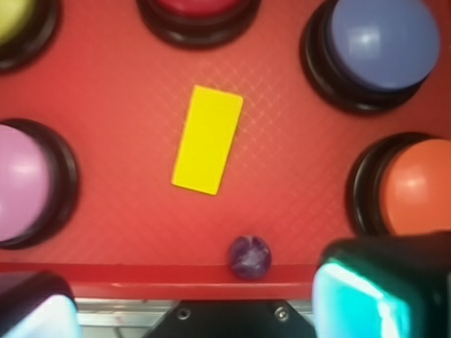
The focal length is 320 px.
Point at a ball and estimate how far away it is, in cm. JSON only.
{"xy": [251, 255], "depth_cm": 18.5}
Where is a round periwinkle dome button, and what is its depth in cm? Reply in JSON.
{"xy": [382, 24], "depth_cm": 18.2}
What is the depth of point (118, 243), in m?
0.211
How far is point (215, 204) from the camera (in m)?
0.212
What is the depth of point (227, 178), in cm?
21.3
